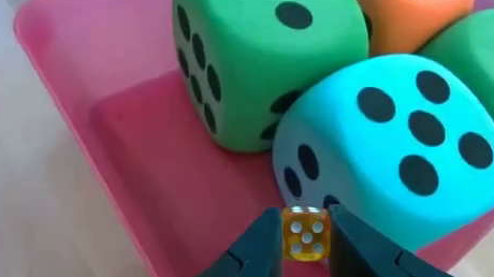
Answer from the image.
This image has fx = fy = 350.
If the robot picked up the pink tray located at column 189, row 190, it would carry it to the orange-red die located at column 306, row 222 by moving it to the right in the frame.
Moving the orange-red die located at column 306, row 222 over to the teal die located at column 390, row 147 requires a horizontal shift in the frame to the right.
For the teal die located at column 390, row 147 versus the pink tray located at column 189, row 190 in the camera frame, the vertical direction is up.
Pushing the orange-red die located at column 306, row 222 to the pink tray located at column 189, row 190 moves it, in depth from the camera, farther
